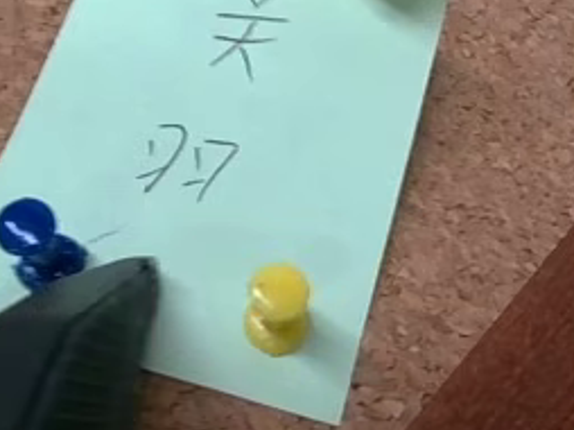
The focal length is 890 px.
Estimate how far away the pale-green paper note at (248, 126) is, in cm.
12.3
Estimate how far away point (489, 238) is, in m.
0.12
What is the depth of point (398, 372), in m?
0.11
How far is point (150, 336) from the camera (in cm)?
10.4
